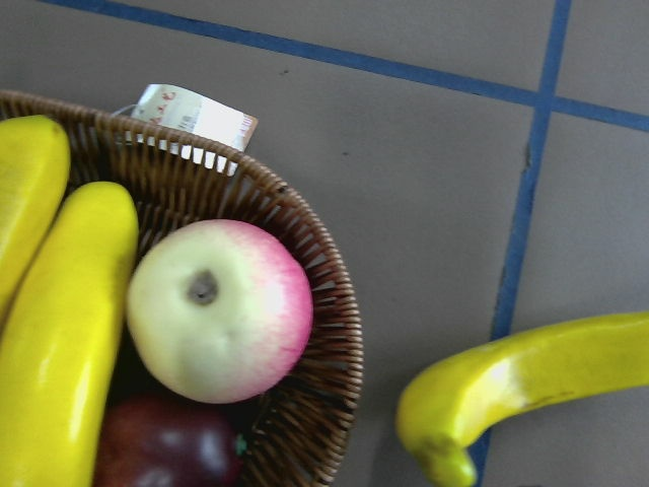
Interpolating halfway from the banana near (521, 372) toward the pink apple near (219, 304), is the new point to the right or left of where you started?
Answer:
left
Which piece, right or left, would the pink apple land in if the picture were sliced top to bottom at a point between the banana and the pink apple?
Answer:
left
